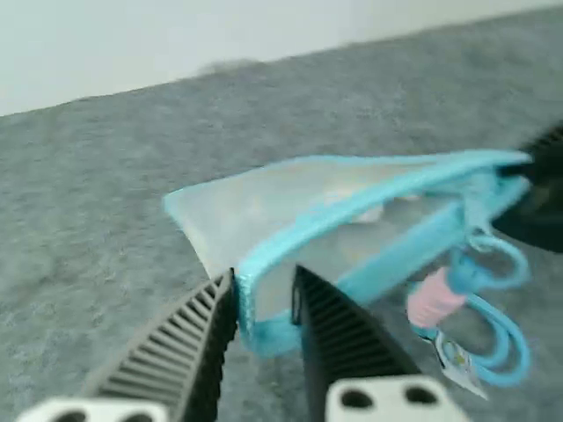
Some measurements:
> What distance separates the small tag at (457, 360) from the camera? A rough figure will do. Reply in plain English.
204 millimetres or so.
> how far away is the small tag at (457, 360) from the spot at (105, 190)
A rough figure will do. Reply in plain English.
About 264 millimetres.
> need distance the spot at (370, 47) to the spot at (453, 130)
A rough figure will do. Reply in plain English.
My estimate is 130 millimetres.
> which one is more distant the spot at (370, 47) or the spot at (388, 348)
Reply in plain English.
Farther: the spot at (370, 47)
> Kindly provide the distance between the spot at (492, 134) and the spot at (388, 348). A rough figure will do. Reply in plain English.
261 millimetres or so.
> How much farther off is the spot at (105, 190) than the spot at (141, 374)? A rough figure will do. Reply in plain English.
Estimated 223 millimetres.
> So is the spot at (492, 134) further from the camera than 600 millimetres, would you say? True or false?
false
